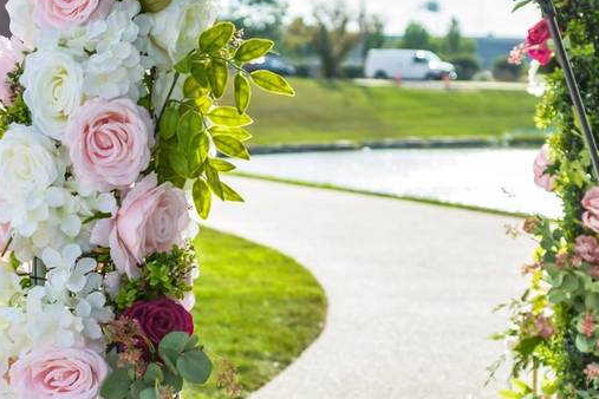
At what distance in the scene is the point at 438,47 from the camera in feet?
236

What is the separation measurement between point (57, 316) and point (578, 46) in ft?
6.40

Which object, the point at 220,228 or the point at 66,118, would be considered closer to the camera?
the point at 66,118

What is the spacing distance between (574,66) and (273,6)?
67.5 meters

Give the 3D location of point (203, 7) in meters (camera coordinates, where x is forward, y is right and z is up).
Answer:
(2.92, -0.22, 0.44)

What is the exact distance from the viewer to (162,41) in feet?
9.44

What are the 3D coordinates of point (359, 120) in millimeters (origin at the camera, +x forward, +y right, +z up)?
(37960, 1802, 2349)

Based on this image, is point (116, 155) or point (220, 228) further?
point (220, 228)

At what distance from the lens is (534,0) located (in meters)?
3.34

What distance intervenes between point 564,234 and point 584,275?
0.56 feet

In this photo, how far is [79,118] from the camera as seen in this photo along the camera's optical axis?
9.18ft

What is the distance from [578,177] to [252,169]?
21123 mm

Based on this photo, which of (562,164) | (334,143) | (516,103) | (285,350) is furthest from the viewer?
(516,103)

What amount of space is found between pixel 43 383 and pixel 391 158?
26.7 meters

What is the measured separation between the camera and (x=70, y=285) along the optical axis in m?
2.86

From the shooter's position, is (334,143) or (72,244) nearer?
(72,244)

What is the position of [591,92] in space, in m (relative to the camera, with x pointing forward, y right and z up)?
(4.00, 0.93, 0.34)

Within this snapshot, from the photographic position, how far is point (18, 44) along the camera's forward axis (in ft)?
9.83

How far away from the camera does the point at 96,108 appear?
2789 mm

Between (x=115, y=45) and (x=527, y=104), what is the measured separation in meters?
41.3

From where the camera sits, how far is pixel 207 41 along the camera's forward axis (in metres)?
2.88

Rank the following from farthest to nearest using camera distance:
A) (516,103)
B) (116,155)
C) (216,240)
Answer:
(516,103) → (216,240) → (116,155)

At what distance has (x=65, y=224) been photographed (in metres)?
2.88
